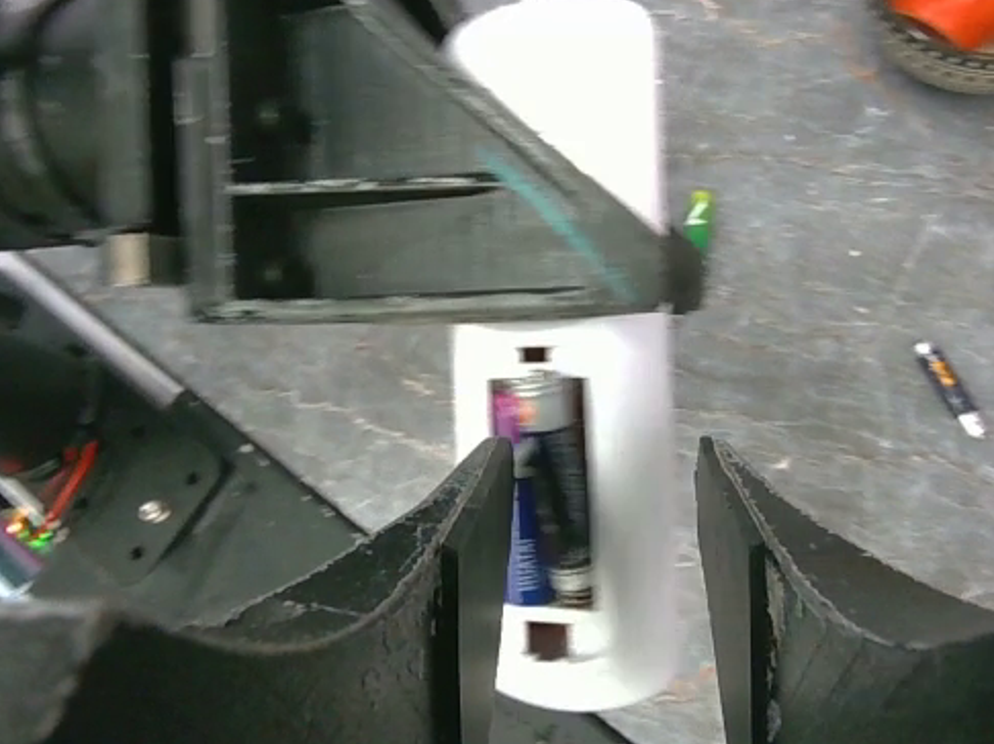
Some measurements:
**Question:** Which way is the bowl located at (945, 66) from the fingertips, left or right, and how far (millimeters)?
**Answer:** Right: 133 mm

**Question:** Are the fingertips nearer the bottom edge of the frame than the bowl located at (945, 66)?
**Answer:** Yes

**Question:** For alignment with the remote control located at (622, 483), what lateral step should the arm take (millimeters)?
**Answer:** Right: 4 mm

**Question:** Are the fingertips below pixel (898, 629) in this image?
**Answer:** No

